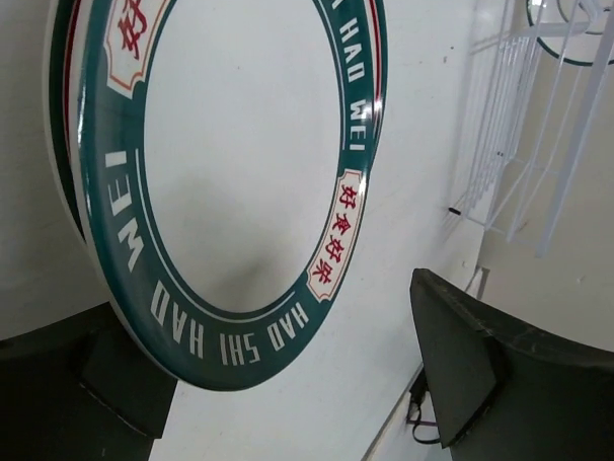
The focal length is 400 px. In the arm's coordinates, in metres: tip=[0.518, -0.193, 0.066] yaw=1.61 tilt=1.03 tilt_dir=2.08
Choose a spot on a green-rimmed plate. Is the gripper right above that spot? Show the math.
Green-rimmed plate: pixel (226, 103)
Where the gripper would land: (223, 245)
Offset right in the picture ≈ 0.015 m
Offset up in the picture ≈ 0.056 m
Picture right, in the arm's axes = (cos(yaw), sin(yaw)) = (cos(1.61), sin(1.61)) = (-0.039, 0.999)
Picture up, in the arm's axes = (-sin(yaw), cos(yaw)) = (-0.999, -0.039)
Move = offset right · picture right + offset up · picture up = 0.015 · (-0.039, 0.999) + 0.056 · (-0.999, -0.039) = (-0.057, 0.013) m
New position = tip + move = (0.518, -0.193) + (-0.057, 0.013) = (0.461, -0.180) m
Length of the move = √((-0.057)² + 0.013²) = 0.058 m
Lined up (within 0.02 m)? 0.058 ≥ 0.02, so no
